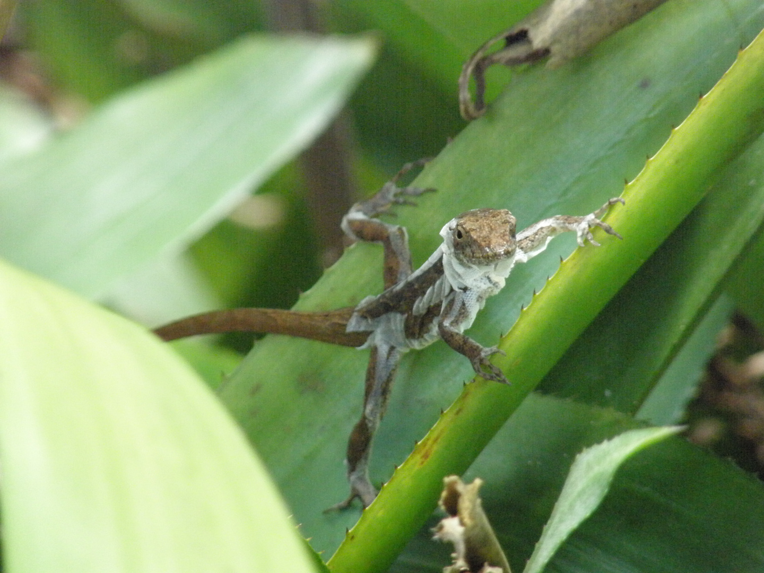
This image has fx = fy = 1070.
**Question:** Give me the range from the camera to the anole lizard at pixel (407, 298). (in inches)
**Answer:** Approx. 6.2 in.

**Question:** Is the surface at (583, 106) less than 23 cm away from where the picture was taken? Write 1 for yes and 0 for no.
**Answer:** 1

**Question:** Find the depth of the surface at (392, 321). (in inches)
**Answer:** Approx. 6.2 in.

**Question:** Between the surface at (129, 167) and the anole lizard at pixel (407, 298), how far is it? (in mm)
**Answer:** Approx. 62 mm.

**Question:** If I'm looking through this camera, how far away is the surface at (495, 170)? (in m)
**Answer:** Approx. 0.140 m.

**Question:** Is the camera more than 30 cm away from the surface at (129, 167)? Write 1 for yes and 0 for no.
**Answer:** 0

